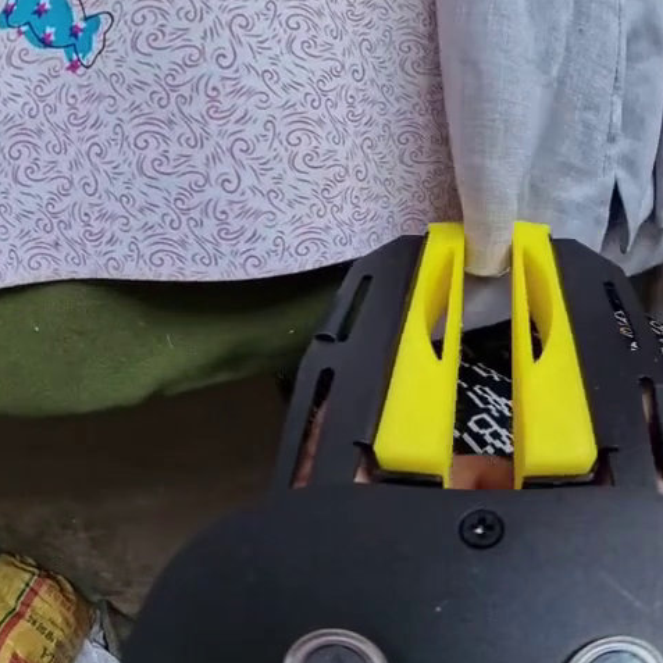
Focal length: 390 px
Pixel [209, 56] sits 3.6 inches from the camera.
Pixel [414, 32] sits 4.4 inches from the camera.
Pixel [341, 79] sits 4.4 inches from the camera.
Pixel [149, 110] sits 3.9 inches from the camera.
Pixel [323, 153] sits 4.6 inches from the camera.
